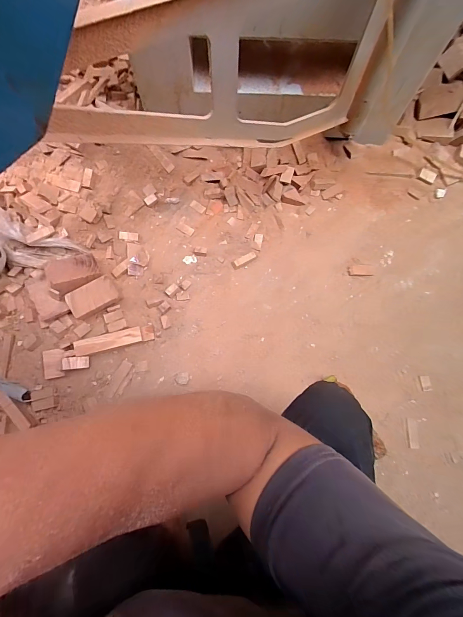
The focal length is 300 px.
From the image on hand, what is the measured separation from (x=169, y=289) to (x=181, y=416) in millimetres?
715

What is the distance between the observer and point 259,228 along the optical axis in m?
0.95

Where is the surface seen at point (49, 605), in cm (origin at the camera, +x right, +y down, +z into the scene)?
(-19.0, 31.0, 31.5)

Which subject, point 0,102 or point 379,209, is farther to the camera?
point 379,209

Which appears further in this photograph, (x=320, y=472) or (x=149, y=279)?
(x=149, y=279)

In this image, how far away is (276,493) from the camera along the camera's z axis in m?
0.21

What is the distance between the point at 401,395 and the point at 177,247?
2.509 feet

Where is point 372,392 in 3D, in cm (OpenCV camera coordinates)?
(37.2, 22.2, 79.2)

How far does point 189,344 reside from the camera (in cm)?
86.9

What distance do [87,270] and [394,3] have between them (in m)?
0.87

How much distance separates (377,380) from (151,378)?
23.98 inches

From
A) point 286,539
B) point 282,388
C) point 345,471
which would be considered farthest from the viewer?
point 282,388

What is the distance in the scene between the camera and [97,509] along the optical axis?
0.15 metres

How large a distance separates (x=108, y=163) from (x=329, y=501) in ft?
3.26

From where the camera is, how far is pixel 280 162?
938 millimetres

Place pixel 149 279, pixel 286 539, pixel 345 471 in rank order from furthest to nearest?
1. pixel 149 279
2. pixel 345 471
3. pixel 286 539

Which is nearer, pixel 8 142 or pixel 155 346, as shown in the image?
pixel 8 142

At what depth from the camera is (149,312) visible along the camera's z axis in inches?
34.50

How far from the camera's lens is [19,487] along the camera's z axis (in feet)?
0.41

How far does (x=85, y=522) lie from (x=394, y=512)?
0.632 feet

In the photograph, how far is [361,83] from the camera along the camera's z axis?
0.67m

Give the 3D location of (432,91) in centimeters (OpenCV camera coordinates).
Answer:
(60.3, -65.1, 90.0)

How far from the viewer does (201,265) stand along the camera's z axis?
0.93m
